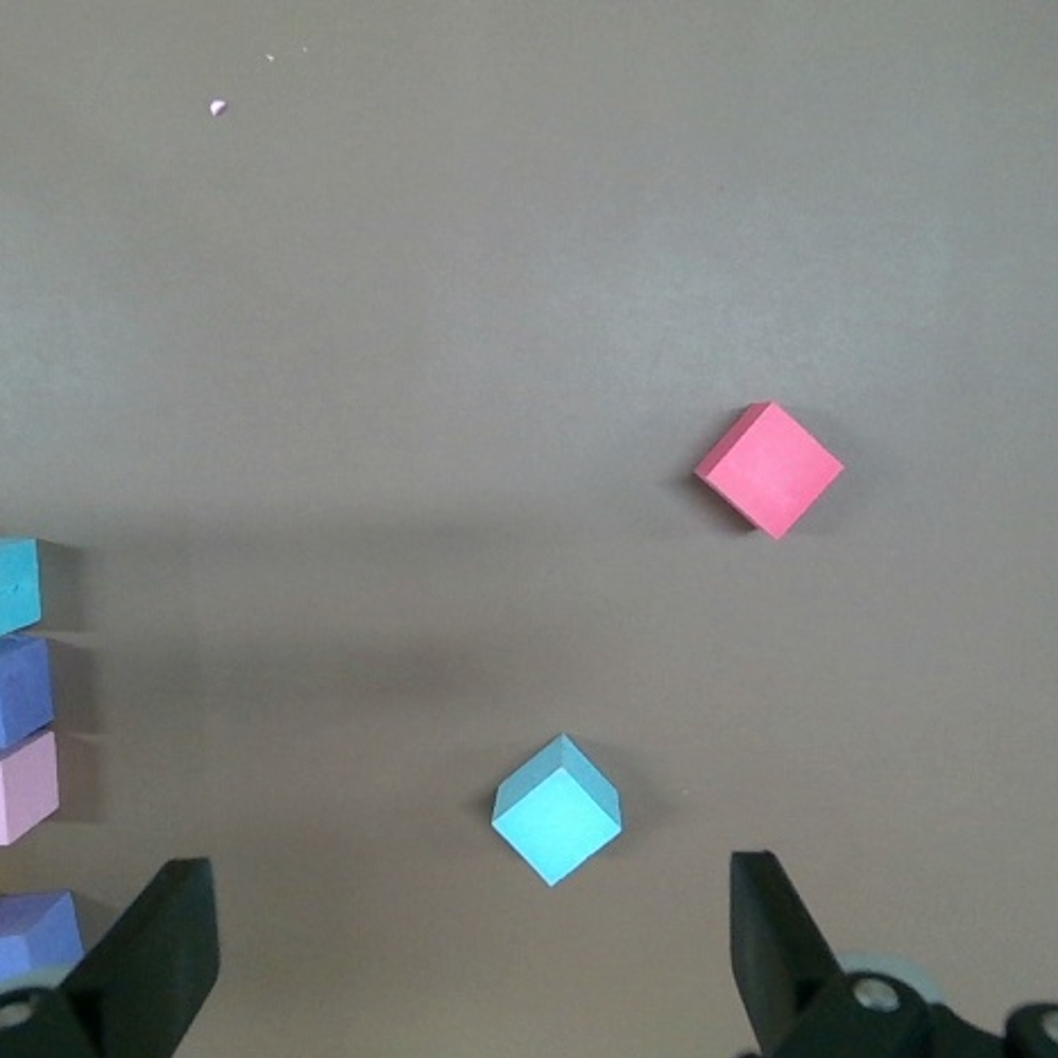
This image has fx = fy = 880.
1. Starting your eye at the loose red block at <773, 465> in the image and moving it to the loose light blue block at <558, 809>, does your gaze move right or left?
Left
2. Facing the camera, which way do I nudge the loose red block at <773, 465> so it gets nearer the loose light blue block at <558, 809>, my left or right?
Right
